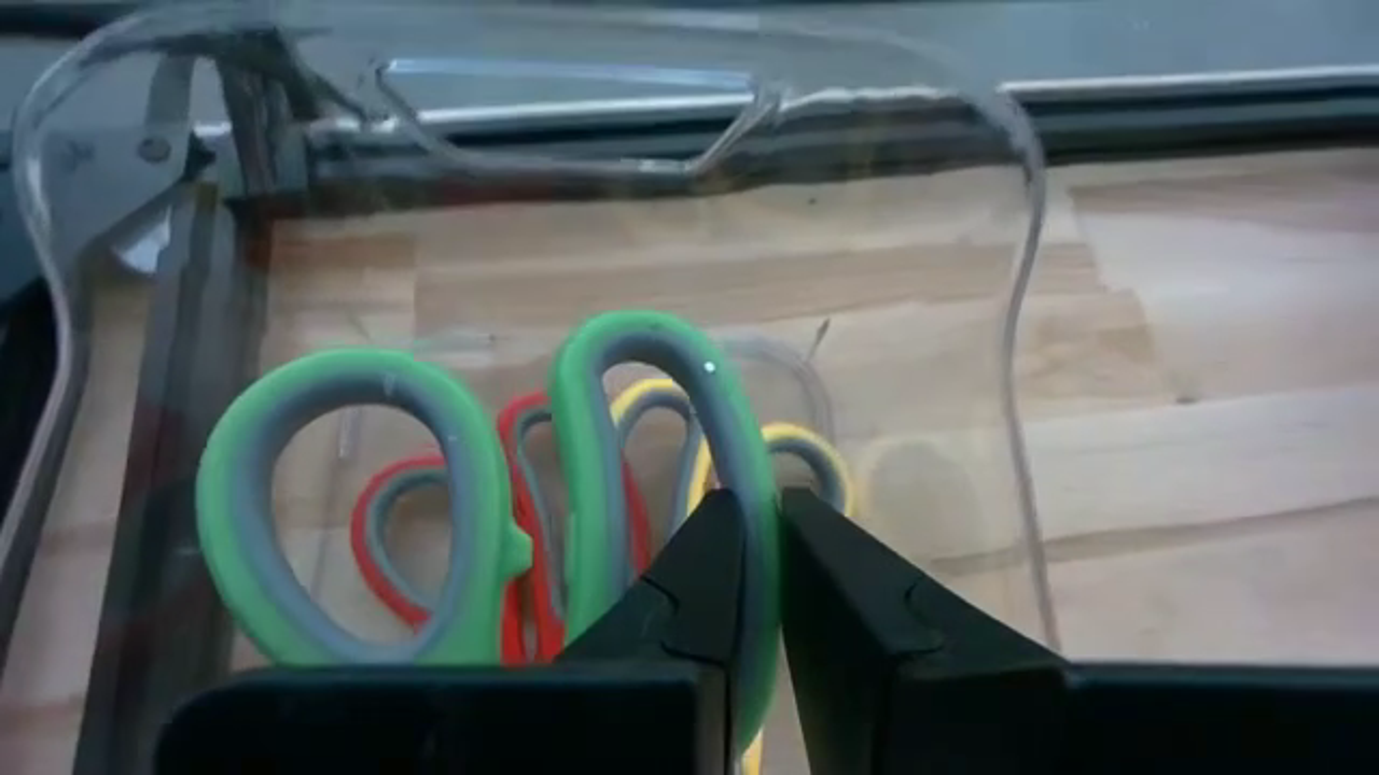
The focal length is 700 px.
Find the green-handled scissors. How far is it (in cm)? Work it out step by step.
Position in the image: (332, 379)
Opposite edges: (197, 506), (509, 506)
Size in the image = 509 − 197 = 312 px
Real size ≈ 4.2 cm
Distance from the camera = focal length × real size / size in the image = 700 × 4.2 / 312 = 9.4 cm
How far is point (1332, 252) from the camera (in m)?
0.24
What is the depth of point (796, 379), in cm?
20.8
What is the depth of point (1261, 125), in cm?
25.3
